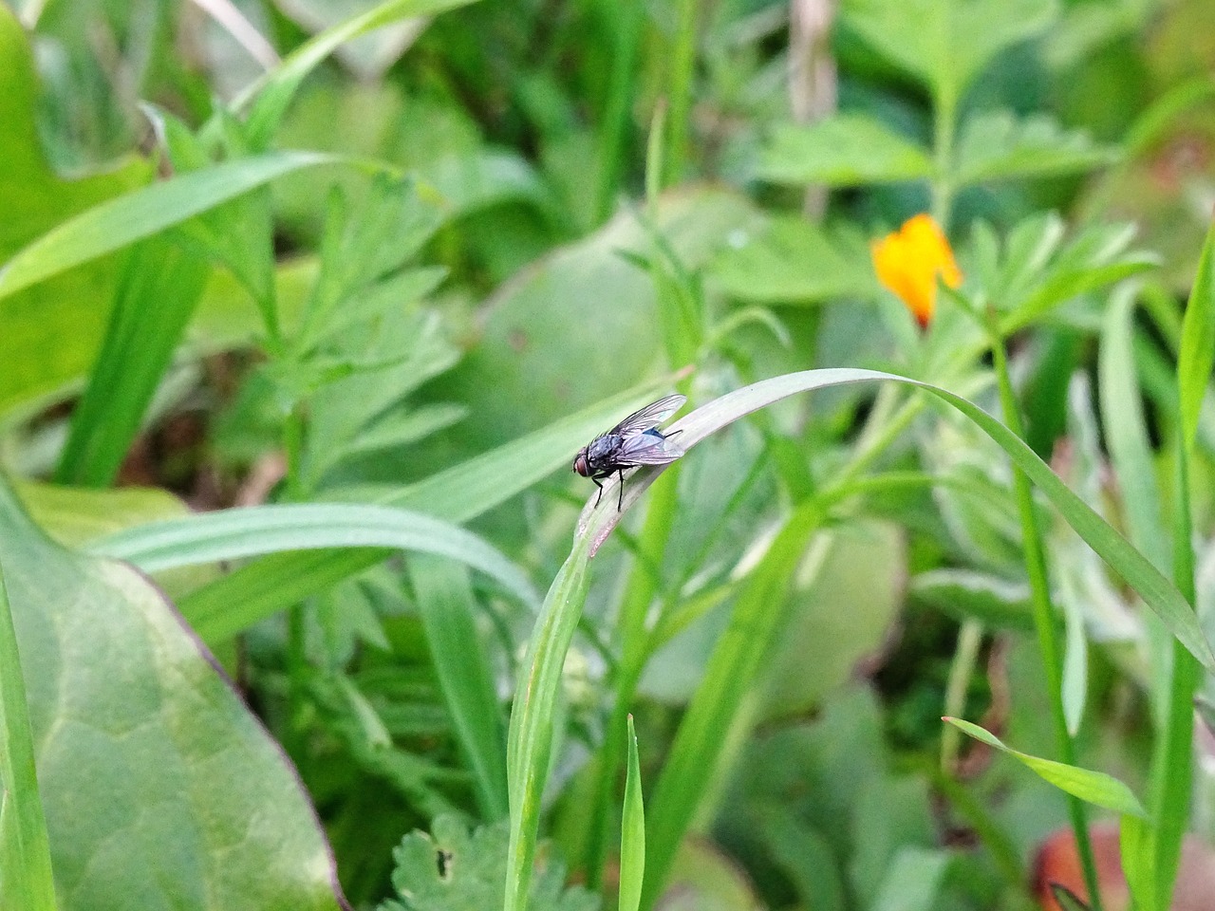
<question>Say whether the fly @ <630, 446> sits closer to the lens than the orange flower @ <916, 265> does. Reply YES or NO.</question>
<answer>YES</answer>
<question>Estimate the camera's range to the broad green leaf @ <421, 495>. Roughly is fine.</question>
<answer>13 cm</answer>
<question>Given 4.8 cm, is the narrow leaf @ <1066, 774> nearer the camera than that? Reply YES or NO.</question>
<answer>NO</answer>
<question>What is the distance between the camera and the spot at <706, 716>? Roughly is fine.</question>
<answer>14 cm</answer>
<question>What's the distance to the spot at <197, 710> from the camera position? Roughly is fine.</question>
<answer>12 cm</answer>
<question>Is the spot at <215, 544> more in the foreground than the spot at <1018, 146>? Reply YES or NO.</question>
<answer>YES</answer>
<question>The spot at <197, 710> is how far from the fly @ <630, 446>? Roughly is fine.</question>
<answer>3 cm</answer>
